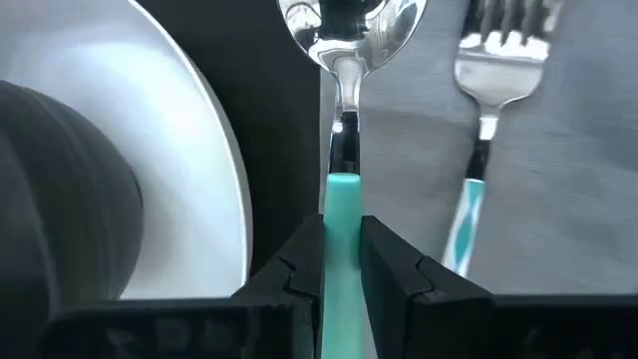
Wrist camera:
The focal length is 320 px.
How far is the fork located at (487, 126) from where the picture was taken? 12.5 centimeters
If I'm looking through this camera, how far away is the grey napkin located at (568, 189)? 12.1 centimeters
Compared with the point at (276, 29), is the point at (349, 114) farther from the camera? Reply YES or NO. NO
At what distance from the camera does the point at (157, 279) appear? 20.9 centimeters
From this vantage point, how far off is the point at (545, 131)? 12.0 centimeters
